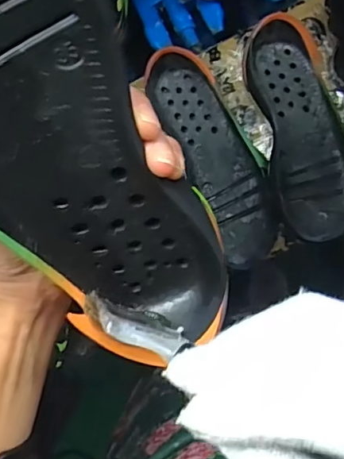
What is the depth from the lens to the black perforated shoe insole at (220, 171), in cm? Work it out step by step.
Edges: (164, 50), (264, 258)
True span parallel to the image plane ≈ 24.8 cm
Span in the image = √((264 - 164)² + (258 - 50)²) = 231 px
Focal length ≈ 510 px
Depth = focal length × true span / span in the image = 510 × 24.8 / 231 = 54.8 cm
